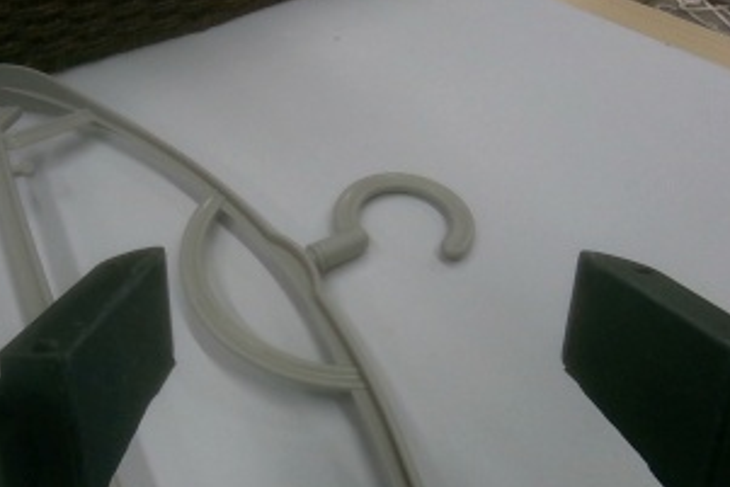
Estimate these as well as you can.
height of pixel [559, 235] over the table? 0 mm
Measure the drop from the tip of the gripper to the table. 94 mm
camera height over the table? 182 mm
